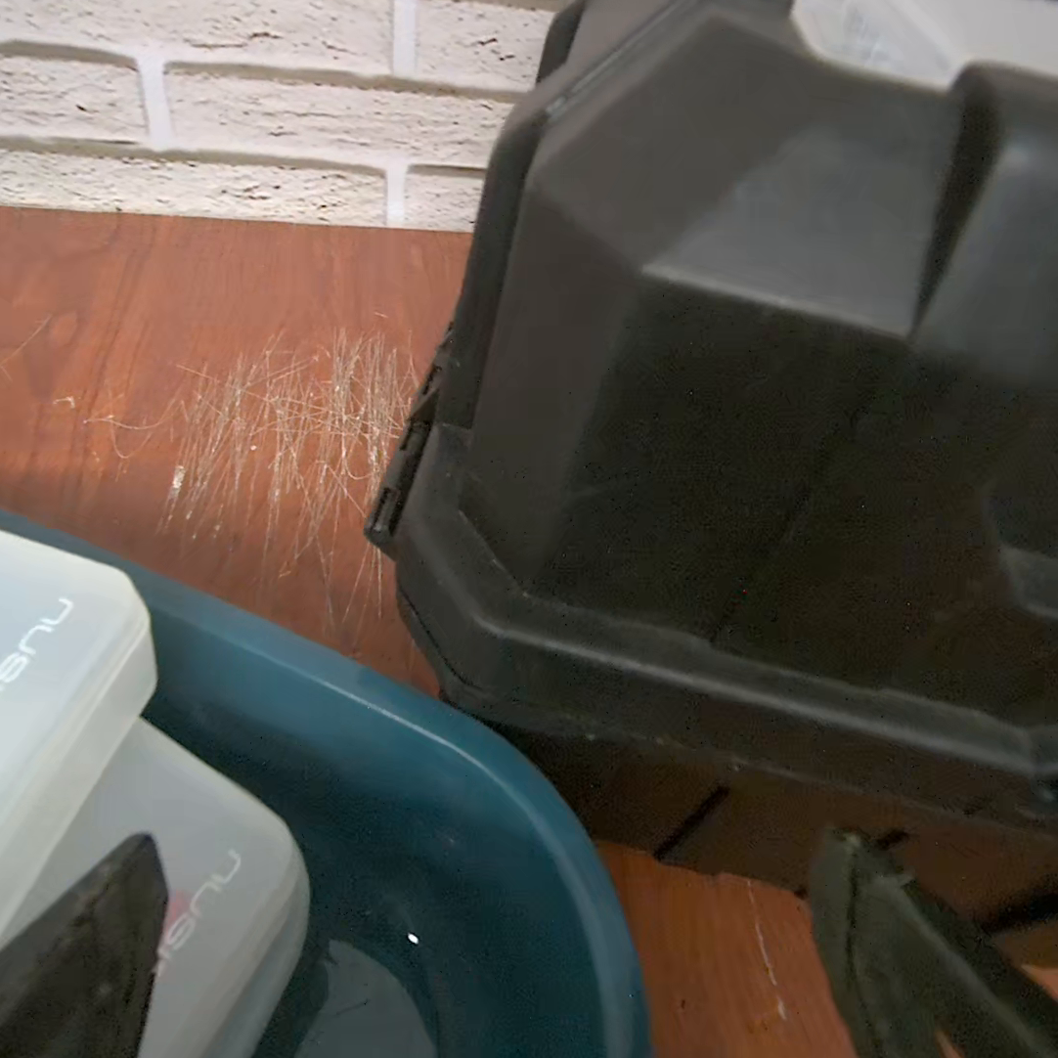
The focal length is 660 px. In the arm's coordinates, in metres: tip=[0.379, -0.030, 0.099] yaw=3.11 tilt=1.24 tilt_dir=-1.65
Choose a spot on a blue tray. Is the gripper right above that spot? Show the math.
Blue tray: pixel (465, 980)
Where the gripper would land: (452, 978)
Error right in the image: about 0.003 m
Error up in the image: about 0.000 m
Image right, in the arm's axes = (cos(yaw), sin(yaw)) = (cos(3.11), sin(3.11)) = (-1.000, 0.032)
Image up, in the arm's axes = (-sin(yaw), cos(yaw)) = (-0.032, -1.000)
Move = error right * image right + error up * image up = 0.003 * (-1.000, 0.032) + 0.000 * (-0.032, -1.000) = (-0.003, 0.000) m
New position = tip + move = (0.379, -0.030) + (-0.003, 0.000) = (0.376, -0.030) m
Distance to move = sqrt((-0.003)^2 + 0.000^2) = 0.003 m
Lined up (within 0.02 m)? 0.003 < 0.02, so yes
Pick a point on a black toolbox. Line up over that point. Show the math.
Black toolbox: pixel (824, 556)
Where the gripper would land: (452, 978)
Error right in the image: about 0.037 m
Error up in the image: about 0.026 m
Image right, in the arm's axes = (cos(yaw), sin(yaw)) = (cos(3.11), sin(3.11)) = (-1.000, 0.032)
Image up, in the arm's axes = (-sin(yaw), cos(yaw)) = (-0.032, -1.000)
Move = error right * image right + error up * image up = 0.037 * (-1.000, 0.032) + 0.026 * (-0.032, -1.000) = (-0.038, -0.025) m
New position = tip + move = (0.379, -0.030) + (-0.038, -0.025) = (0.341, -0.055) m
Distance to move = sqrt((-0.038)^2 + (-0.025)^2) = 0.045 m
Lined up before the move (within 0.02 m)? 0.045 >= 0.02, so no
